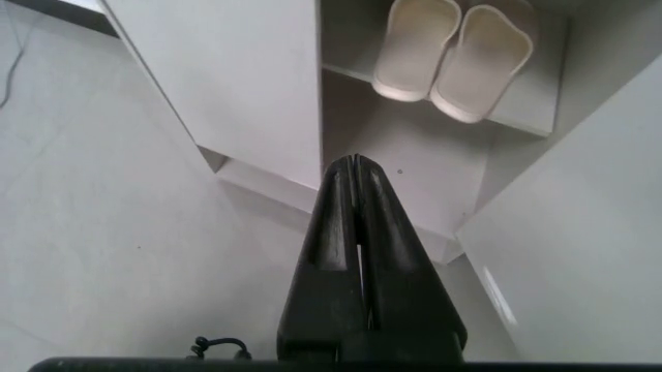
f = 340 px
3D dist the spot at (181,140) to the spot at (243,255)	0.38 metres.
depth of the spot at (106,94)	1.01 metres.
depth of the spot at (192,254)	0.80 metres.
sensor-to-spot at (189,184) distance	0.87 metres.
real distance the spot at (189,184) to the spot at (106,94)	0.44 metres.
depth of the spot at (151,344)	0.73 metres.
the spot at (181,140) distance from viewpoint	0.93 metres.
